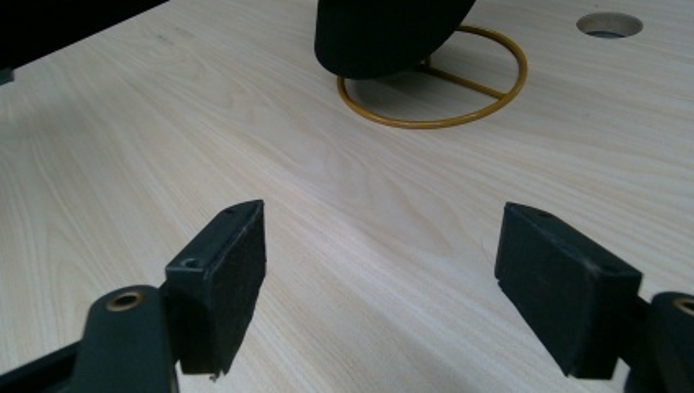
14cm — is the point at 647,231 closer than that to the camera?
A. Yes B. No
B
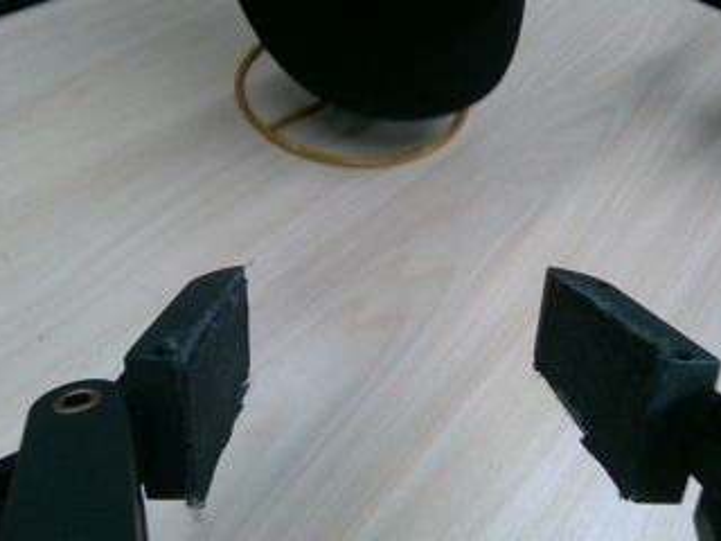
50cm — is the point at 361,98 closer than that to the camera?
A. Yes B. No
A
